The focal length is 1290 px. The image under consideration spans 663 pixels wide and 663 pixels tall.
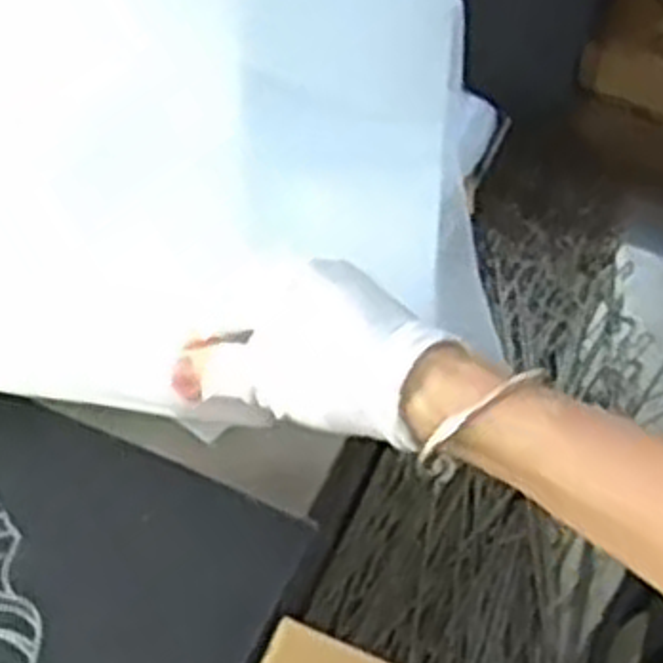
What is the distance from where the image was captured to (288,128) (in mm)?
677

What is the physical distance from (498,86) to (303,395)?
12.21 inches

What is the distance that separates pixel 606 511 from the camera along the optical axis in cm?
44.7

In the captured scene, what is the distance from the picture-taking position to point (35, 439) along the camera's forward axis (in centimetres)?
57.2

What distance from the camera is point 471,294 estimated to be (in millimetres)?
641

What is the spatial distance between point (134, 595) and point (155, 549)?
0.074ft

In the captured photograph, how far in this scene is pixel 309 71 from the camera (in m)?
0.687

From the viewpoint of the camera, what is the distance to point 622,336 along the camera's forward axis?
0.869m

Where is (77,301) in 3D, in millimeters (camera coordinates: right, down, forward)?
(-126, -15, 642)

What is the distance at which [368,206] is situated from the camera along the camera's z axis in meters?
0.672

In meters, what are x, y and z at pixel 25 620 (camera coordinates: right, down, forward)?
(-0.120, 0.112, 0.515)

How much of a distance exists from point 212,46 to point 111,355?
175 mm

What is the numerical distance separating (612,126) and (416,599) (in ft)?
1.816

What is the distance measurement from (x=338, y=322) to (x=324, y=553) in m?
0.230

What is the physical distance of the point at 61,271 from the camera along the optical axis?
64.4 centimetres

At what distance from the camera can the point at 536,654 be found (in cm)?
67.2

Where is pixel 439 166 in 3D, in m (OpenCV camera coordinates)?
(0.057, -0.088, 0.685)

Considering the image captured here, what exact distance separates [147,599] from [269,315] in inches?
4.88
